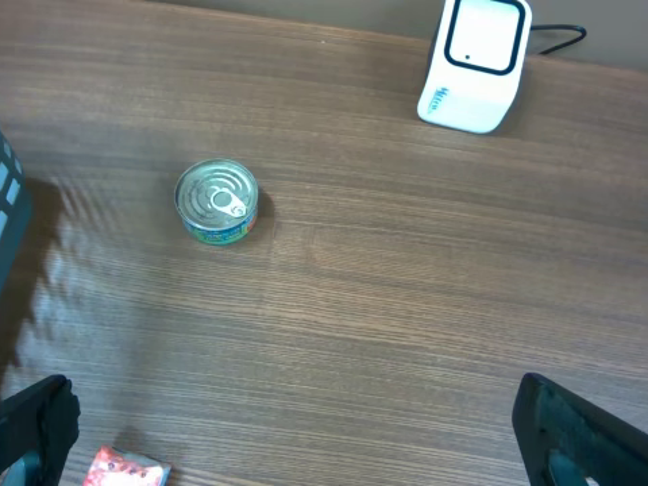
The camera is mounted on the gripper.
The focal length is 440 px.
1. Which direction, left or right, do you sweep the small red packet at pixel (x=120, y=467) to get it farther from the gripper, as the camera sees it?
left
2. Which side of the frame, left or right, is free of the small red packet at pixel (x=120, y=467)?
right
